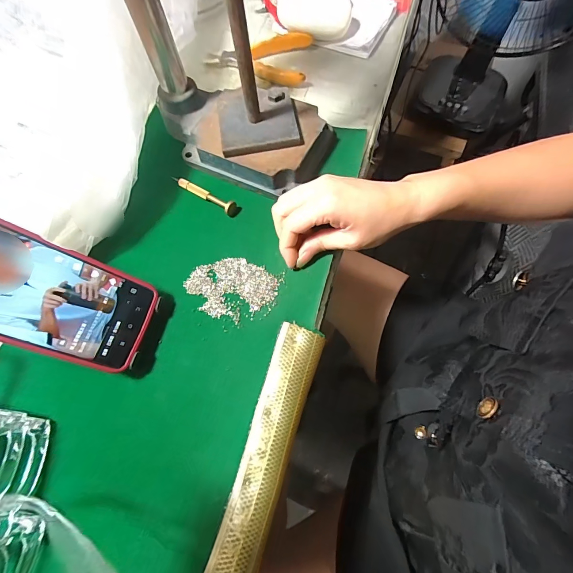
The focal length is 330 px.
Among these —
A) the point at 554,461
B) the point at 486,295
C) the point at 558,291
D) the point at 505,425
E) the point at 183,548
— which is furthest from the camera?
the point at 486,295

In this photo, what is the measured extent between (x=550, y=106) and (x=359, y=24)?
2.516 ft

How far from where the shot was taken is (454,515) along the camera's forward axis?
192mm

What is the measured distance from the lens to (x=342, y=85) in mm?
421

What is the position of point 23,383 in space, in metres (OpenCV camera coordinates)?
(-0.233, 0.086, 0.292)

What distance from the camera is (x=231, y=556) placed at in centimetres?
23.4

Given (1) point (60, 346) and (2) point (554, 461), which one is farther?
(1) point (60, 346)

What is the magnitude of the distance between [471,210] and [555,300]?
0.142 metres

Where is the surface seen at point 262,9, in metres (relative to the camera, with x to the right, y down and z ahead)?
(-0.035, -0.409, 0.487)

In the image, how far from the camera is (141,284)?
0.963 ft

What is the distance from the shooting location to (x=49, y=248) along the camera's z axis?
0.258 metres

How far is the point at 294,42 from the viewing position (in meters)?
0.439

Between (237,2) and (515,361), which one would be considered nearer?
(515,361)

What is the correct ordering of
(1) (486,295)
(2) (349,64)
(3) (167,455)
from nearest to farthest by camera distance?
(3) (167,455) → (2) (349,64) → (1) (486,295)

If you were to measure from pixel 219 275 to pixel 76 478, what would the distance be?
7.96 inches

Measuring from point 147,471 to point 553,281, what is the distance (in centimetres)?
32.4

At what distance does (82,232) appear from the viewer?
0.319 metres

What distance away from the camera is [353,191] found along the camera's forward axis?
277 millimetres

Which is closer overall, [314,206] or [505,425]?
[505,425]

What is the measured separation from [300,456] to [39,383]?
0.789 metres

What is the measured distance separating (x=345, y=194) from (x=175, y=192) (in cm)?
19.7

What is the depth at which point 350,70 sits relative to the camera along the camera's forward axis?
428mm

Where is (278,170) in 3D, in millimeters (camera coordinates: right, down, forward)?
(-8, -116, 330)
